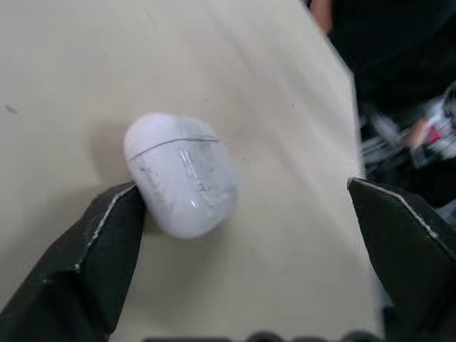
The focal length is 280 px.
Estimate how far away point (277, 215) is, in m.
0.148
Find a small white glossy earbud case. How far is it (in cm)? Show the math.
Location: (182, 174)
Opposite edges: (154, 113), (213, 228)
Apparent span = sqrt((213 - 154)^2 + (228 - 113)^2) = 129 px
True span ≈ 4.2 cm
Depth = focal length * true span / apparent span = 280 * 4.2 / 129 = 9.1 cm
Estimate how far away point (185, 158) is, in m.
0.087
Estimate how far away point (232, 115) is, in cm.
15.9
